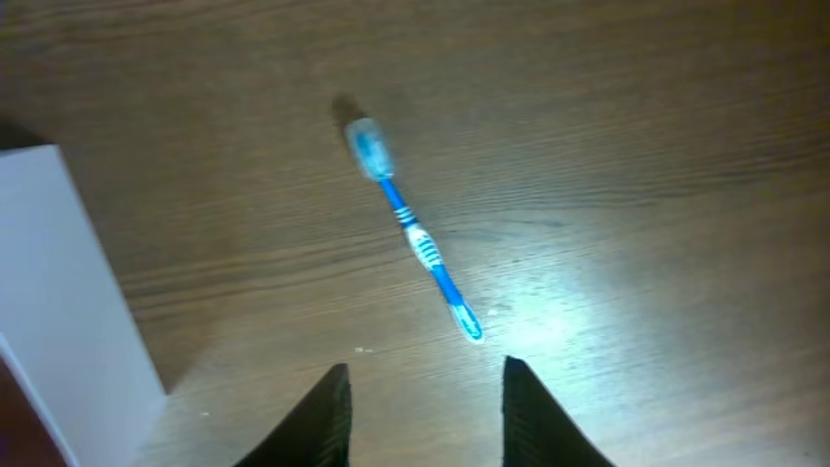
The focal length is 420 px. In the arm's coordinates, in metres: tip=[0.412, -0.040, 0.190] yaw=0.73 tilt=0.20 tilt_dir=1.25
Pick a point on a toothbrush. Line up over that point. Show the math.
Toothbrush: pixel (365, 136)
Going straight down, the gripper lands at: (360, 189)
Error right in the image ≈ 0.003 m
Error up in the image ≈ 0.036 m
Image right, in the arm's axes = (cos(yaw), sin(yaw)) = (cos(0.73), sin(0.73)) = (0.745, 0.667)
Image up, in the arm's axes = (-sin(yaw), cos(yaw)) = (-0.667, 0.745)
Move = error right × image right + error up × image up = 0.003 × (0.745, 0.667) + 0.036 × (-0.667, 0.745) = (-0.022, 0.029) m
New position = tip + move = (0.412, -0.040) + (-0.022, 0.029) = (0.390, -0.011) m
Distance to move = √((-0.022)² + 0.029²) = 0.036 m
Lined up before moving (within 0.02 m)? 0.036 ≥ 0.02, so no
